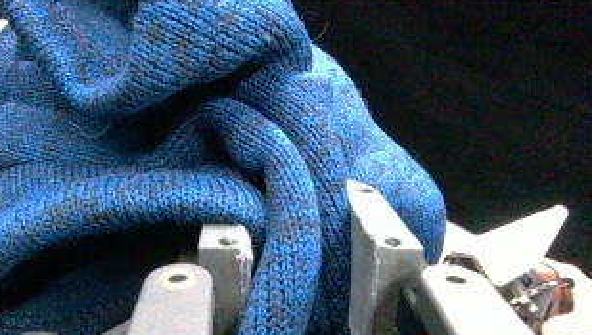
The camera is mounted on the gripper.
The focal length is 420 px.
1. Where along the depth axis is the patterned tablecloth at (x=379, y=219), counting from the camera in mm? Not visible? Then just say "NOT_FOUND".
NOT_FOUND
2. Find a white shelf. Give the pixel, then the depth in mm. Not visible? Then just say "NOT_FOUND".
NOT_FOUND
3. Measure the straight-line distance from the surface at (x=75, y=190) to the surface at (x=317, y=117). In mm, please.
52 mm
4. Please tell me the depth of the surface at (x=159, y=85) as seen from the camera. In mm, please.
79 mm
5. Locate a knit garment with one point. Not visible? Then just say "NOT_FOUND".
(x=136, y=150)
